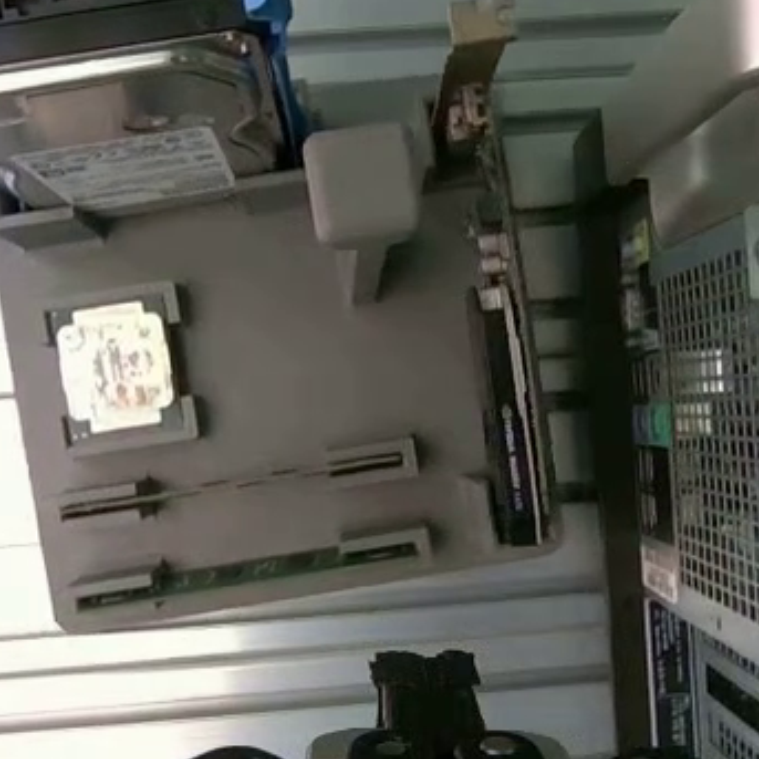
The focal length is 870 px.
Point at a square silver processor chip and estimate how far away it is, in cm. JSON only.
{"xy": [113, 355], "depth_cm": 34.7}
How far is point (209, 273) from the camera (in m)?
0.360
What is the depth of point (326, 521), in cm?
36.0
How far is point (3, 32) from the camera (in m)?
0.213
